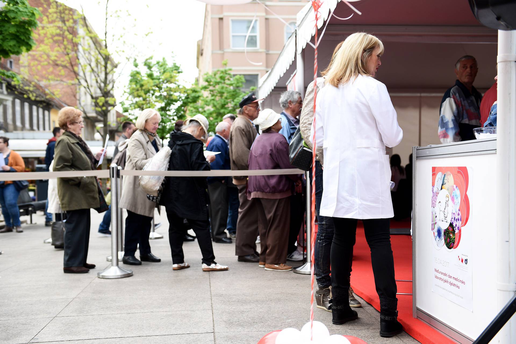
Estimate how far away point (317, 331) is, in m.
2.10
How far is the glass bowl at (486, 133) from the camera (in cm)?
286.5
